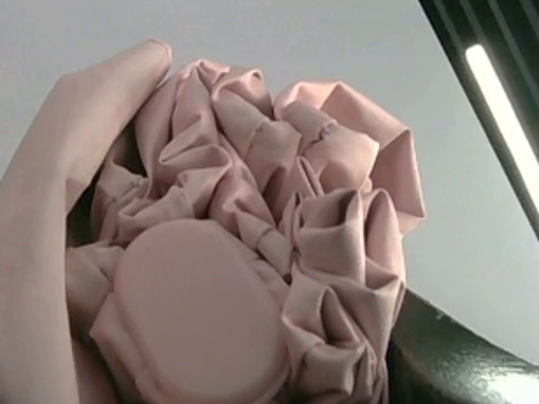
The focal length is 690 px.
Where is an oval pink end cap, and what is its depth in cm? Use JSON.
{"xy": [201, 315], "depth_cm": 8.6}
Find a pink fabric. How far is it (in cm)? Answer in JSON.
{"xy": [185, 362], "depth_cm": 8.3}
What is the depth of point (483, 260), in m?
0.96
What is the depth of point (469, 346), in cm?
8.3
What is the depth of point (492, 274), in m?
0.96
